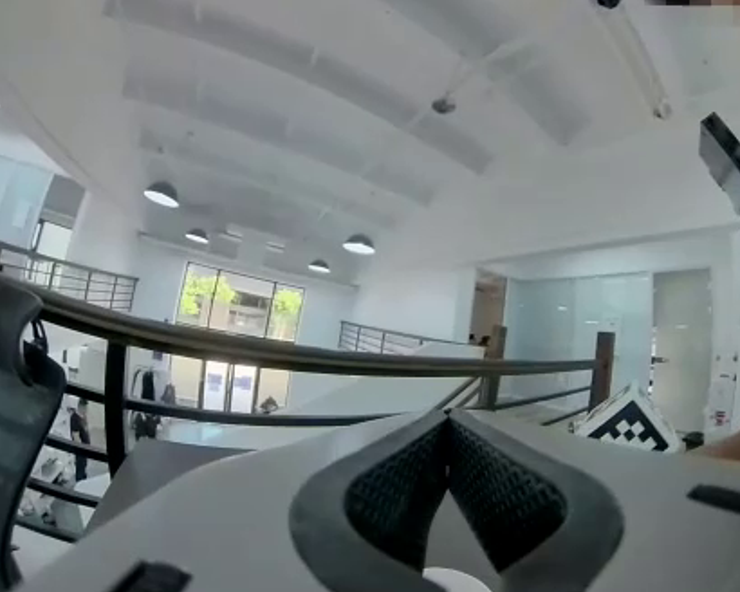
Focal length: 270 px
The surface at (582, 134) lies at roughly 7.5 ft from the camera.
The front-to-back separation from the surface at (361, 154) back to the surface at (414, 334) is 2.9 ft.
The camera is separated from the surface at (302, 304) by 23.9 ft.
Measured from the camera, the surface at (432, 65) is 7.8 ft away.
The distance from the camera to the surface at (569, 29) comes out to 4.2 ft.
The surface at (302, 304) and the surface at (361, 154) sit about 13.7 ft from each other.
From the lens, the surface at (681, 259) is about 7.6 ft away.
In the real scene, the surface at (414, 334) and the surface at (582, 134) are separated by 14.4 ft, point to point.
